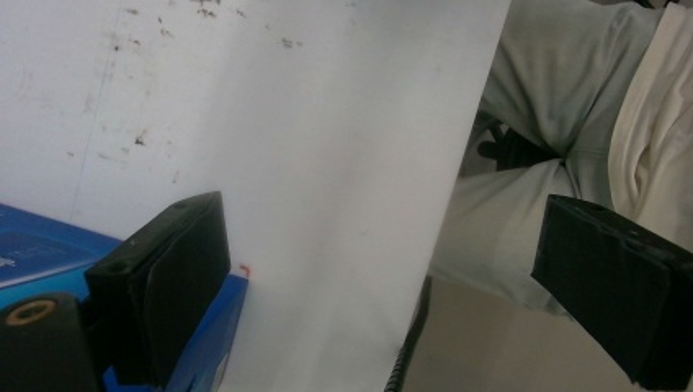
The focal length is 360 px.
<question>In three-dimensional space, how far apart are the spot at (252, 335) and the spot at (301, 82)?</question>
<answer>8.4 in</answer>
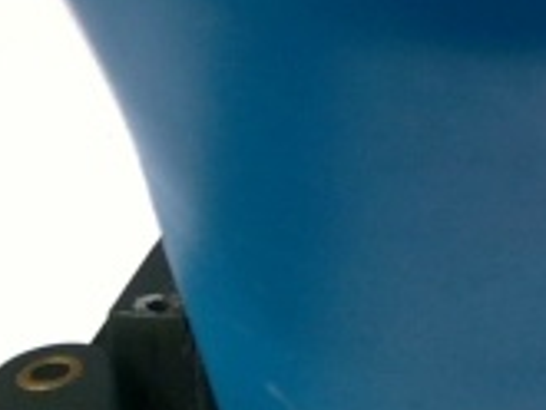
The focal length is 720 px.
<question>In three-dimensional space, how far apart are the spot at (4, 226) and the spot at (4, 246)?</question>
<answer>0.3 in</answer>
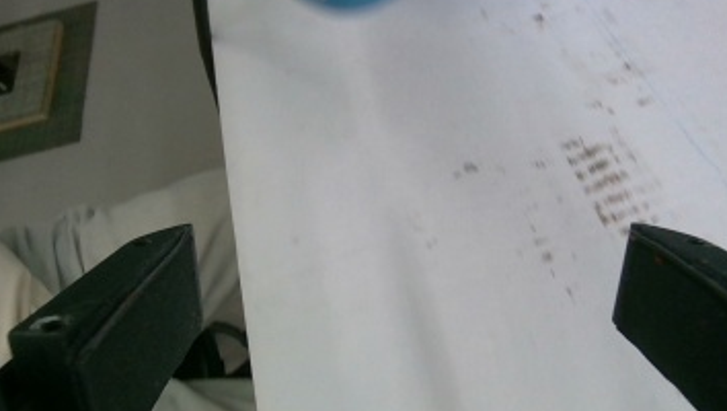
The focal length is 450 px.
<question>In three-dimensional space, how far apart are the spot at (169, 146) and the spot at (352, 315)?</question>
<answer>43.1 in</answer>
